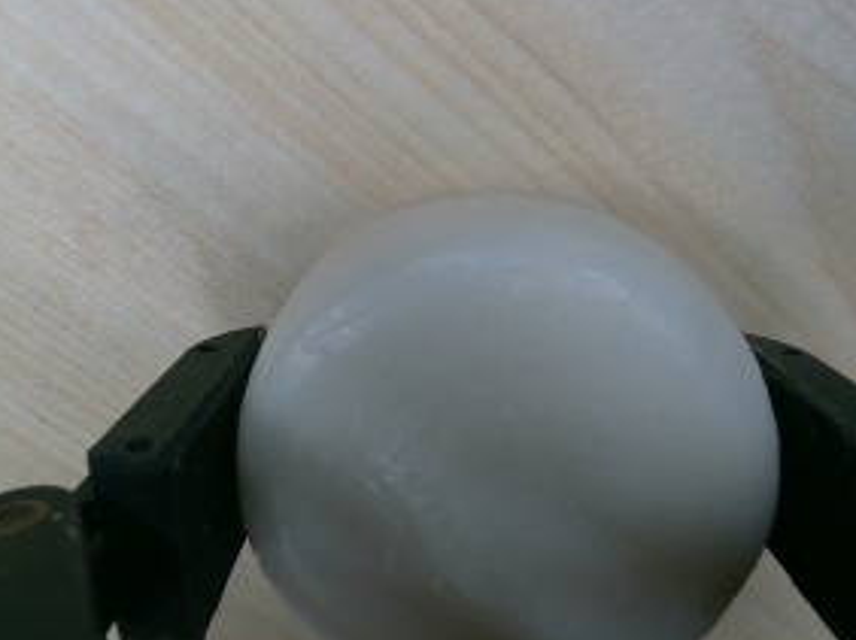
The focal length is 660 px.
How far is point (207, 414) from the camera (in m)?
0.073
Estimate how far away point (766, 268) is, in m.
0.102
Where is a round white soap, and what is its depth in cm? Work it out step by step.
Pixel: (508, 453)
Edges: (241, 444), (775, 444)
Span in the image = 775 - 241 = 534 px
Real span ≈ 5.9 cm
Distance = focal length × real span / span in the image = 660 × 5.9 / 534 = 7.3 cm
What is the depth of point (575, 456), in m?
0.068
